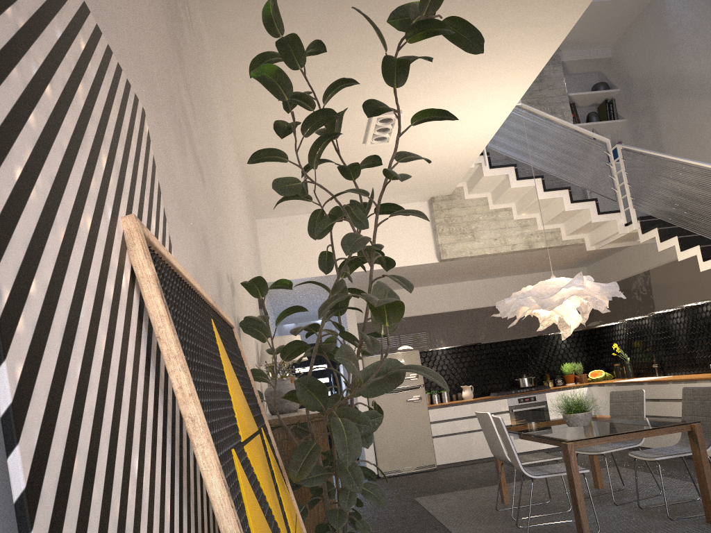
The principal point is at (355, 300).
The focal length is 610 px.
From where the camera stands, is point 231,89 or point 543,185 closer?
point 231,89

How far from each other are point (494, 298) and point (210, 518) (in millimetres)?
8984

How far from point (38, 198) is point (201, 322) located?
2.80 feet

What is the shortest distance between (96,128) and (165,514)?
2.00ft

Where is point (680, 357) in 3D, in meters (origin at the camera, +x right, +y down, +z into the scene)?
(4.14, 0.72, 7.82)

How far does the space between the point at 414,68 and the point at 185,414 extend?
13.5 ft

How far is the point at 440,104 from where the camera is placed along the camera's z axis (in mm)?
5228

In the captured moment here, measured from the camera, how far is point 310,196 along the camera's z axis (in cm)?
299

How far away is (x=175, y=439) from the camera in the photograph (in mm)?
1054

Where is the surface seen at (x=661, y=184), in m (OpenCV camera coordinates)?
(3.12, -1.18, 6.28)

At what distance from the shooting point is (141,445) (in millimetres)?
838

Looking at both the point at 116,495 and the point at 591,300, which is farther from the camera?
the point at 591,300

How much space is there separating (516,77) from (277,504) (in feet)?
13.9

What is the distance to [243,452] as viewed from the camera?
1.42 meters

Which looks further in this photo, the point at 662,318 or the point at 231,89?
the point at 662,318

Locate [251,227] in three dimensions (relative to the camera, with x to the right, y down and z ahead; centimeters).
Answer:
(-107, -74, 627)

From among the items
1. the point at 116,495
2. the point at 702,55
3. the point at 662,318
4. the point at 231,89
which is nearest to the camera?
the point at 116,495

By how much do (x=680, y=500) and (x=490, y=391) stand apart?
14.9 ft

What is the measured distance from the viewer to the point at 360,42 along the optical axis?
4129mm

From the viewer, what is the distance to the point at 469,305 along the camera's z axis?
32.1 ft

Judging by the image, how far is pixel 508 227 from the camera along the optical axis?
309 inches

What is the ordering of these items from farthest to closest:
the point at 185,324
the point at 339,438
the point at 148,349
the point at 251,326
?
the point at 251,326
the point at 339,438
the point at 185,324
the point at 148,349

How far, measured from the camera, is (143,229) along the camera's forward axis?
106 cm
